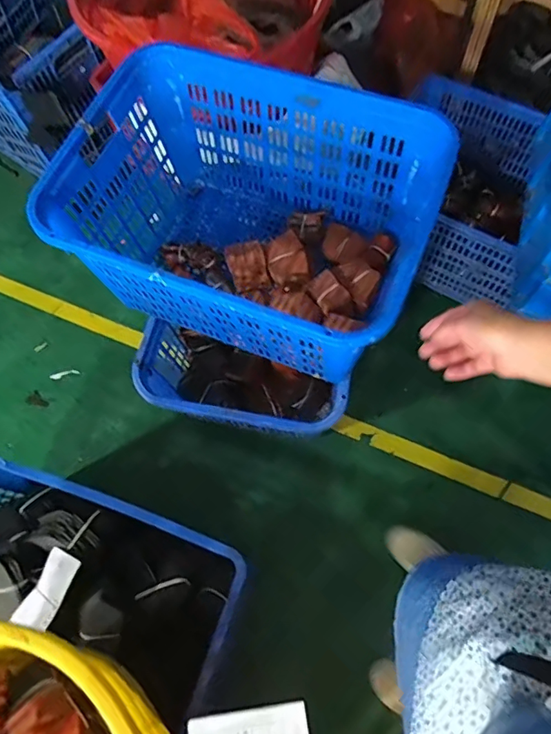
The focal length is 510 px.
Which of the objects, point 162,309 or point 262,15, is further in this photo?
point 262,15

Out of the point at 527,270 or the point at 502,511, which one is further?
the point at 502,511

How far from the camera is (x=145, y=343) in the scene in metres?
1.12

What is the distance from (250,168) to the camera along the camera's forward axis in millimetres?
1124

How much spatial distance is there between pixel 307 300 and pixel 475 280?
0.56 metres

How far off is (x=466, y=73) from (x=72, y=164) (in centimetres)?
112.9

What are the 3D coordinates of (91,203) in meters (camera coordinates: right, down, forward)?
(-0.340, -0.302, 0.939)

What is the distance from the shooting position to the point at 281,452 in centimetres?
132.9

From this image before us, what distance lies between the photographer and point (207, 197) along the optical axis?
3.957 ft

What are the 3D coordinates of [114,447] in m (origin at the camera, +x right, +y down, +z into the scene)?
(-0.412, 0.207, 1.303)

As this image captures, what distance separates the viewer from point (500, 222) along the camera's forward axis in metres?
1.39

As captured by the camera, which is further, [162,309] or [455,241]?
[455,241]

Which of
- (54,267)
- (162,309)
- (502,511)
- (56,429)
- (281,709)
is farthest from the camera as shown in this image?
(54,267)

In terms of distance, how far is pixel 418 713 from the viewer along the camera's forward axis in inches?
24.58

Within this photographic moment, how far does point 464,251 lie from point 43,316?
1.17m

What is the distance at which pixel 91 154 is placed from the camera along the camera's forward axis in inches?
35.79

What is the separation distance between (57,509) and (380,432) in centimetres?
78.1

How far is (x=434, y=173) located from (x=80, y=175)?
63.2 cm

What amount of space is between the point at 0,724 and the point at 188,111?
107.5 centimetres

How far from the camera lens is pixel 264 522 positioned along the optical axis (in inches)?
50.62

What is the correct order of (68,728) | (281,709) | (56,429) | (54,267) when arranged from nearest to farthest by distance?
(281,709)
(68,728)
(56,429)
(54,267)

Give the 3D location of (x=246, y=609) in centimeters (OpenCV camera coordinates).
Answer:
(-6.6, 55.7, 116.9)

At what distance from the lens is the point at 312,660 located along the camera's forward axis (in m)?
1.14
